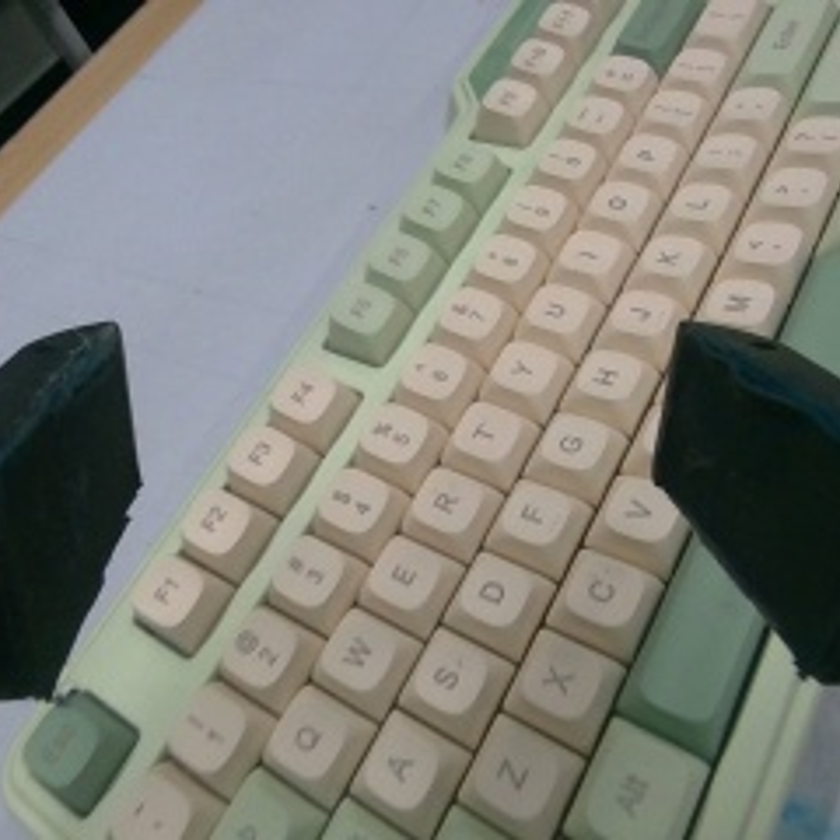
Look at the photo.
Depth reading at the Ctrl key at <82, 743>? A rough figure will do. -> 158 millimeters, roughly.
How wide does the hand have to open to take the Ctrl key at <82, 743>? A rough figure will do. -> 19 millimeters wide.
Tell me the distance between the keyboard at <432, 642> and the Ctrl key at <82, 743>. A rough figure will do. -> Approximately 76 millimeters.
